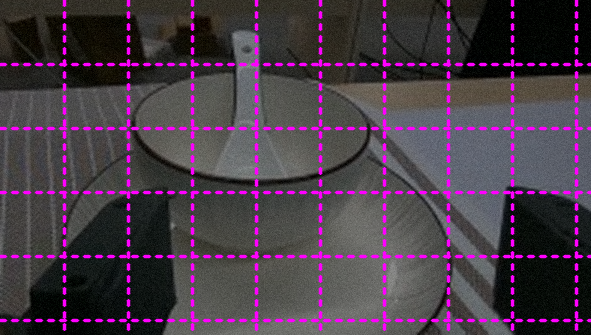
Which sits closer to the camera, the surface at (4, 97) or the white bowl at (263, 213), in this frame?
white bowl at (263, 213)
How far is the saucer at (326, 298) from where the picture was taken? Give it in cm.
26.2
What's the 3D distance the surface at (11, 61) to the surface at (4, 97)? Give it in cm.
173.7
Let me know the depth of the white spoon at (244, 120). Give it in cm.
29.9
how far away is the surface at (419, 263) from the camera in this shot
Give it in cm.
26.7
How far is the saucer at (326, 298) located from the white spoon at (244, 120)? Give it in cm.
10.5
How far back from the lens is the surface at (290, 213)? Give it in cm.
23.3
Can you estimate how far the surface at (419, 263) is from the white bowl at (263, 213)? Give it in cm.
8.8
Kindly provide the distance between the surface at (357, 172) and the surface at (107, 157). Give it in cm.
19.2
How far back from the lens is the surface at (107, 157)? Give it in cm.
36.2
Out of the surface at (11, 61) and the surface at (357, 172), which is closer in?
surface at (357, 172)
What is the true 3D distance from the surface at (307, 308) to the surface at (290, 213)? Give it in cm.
5.3
